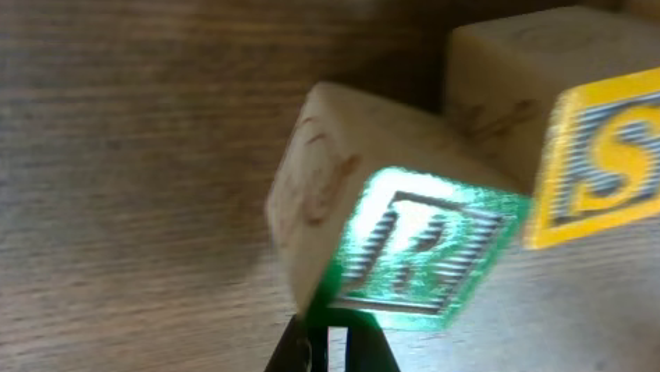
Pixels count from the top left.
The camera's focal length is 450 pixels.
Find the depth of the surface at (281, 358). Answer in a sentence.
The surface at (281, 358) lies at roughly 2.9 inches from the camera.

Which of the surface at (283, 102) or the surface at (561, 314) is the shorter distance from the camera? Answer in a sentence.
From the camera's viewpoint, the closer of the surface at (283, 102) and the surface at (561, 314) is the surface at (283, 102).

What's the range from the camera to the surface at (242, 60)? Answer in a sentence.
The photo places the surface at (242, 60) at a depth of 3.0 inches.

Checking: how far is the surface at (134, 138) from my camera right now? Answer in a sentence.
The camera is separated from the surface at (134, 138) by 3.1 inches.

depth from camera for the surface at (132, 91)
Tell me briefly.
The depth of the surface at (132, 91) is 2.9 inches.

